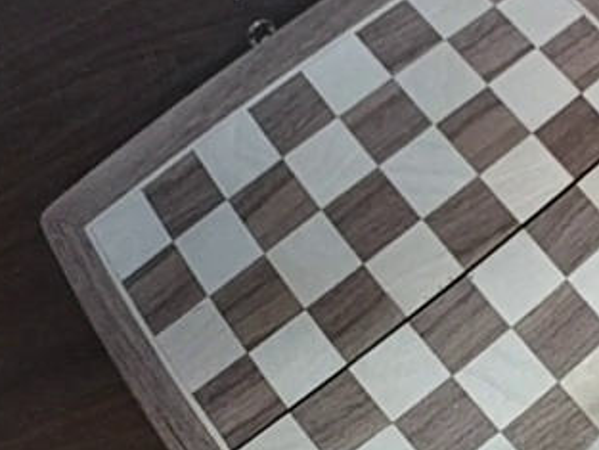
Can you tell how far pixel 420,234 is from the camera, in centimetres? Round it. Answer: about 26 cm
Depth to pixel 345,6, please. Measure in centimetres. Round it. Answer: about 30 cm
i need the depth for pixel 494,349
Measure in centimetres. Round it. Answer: about 25 cm
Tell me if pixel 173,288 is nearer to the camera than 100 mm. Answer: no
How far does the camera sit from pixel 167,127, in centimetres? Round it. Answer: about 30 cm
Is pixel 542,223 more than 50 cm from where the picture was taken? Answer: no
